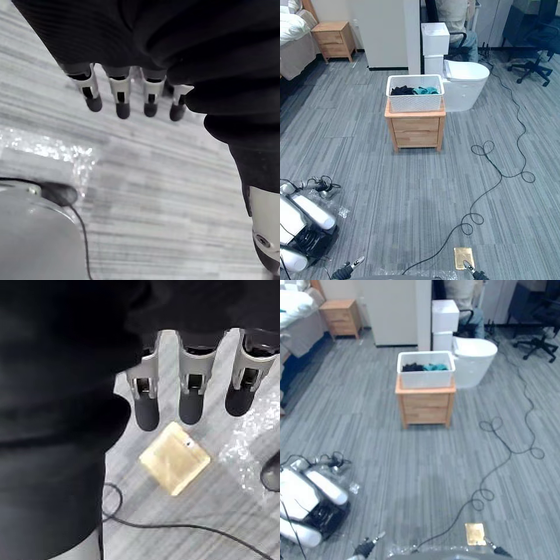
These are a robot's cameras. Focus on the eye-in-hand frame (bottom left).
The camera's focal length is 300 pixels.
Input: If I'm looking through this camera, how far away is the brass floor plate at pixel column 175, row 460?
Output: ~60.0 centimetres
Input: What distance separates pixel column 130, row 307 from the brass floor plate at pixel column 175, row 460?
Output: ~55.4 centimetres
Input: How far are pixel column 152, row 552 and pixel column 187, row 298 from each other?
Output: ~61.3 centimetres
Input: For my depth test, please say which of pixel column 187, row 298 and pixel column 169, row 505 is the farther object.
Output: pixel column 169, row 505
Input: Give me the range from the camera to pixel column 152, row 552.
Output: ~60.4 centimetres
